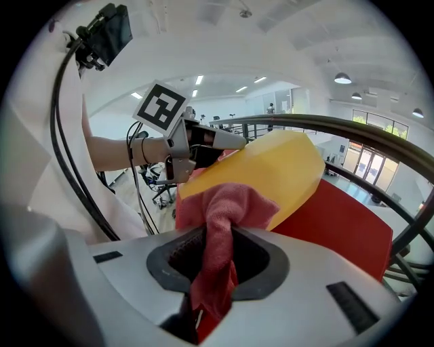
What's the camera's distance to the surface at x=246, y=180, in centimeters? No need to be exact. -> 14 cm.
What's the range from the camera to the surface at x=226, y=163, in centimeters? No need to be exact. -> 18 cm.
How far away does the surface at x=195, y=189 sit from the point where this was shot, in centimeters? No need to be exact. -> 15 cm.
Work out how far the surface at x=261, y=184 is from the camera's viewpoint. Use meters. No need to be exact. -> 0.13 m.
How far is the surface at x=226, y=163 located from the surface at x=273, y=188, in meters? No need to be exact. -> 0.09 m.
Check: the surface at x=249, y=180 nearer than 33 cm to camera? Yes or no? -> Yes.
